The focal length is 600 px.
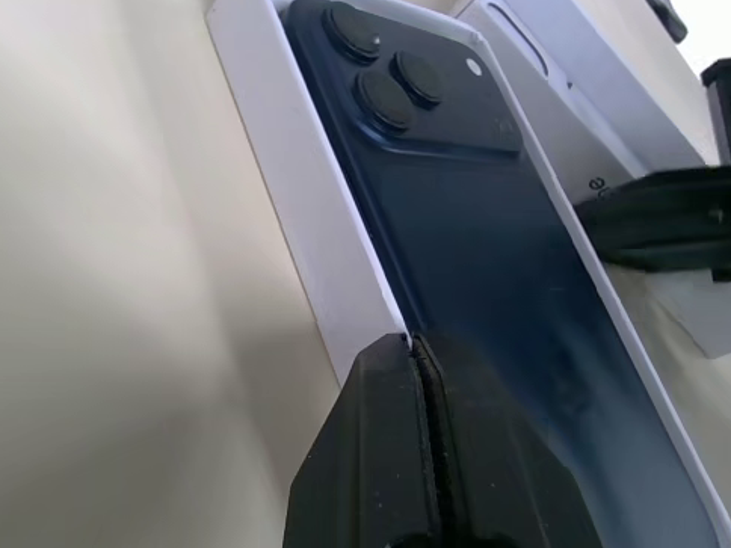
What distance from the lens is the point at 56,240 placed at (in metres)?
0.096

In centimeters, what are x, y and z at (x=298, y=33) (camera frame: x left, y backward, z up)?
(1.5, -13.3, 5.3)

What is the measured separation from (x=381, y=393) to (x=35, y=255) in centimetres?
6.0

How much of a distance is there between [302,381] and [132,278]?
0.122ft

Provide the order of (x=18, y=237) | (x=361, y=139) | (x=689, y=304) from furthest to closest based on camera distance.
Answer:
(x=689, y=304)
(x=361, y=139)
(x=18, y=237)

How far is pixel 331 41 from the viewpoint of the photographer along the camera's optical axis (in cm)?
13.6

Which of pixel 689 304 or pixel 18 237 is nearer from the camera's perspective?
pixel 18 237

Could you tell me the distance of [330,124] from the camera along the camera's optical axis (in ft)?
0.411

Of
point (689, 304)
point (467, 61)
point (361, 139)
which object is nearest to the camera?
point (361, 139)

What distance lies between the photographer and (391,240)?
0.387 feet

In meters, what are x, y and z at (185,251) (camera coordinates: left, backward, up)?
(0.034, -0.112, 0.004)

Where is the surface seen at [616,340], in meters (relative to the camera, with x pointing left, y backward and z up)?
(-0.072, -0.169, -0.019)

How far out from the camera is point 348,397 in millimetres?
74

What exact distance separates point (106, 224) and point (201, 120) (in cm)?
4.1

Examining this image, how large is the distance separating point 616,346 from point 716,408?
12.2 centimetres

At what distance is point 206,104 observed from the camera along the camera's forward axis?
0.137m

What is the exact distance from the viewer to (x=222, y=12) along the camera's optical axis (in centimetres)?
14.3

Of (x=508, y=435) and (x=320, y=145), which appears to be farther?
(x=320, y=145)

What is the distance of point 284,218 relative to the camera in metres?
0.125

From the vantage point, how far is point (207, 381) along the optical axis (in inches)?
3.98

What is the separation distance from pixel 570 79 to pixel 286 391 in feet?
0.757

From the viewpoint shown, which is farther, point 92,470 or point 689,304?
point 689,304

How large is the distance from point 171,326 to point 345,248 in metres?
0.034
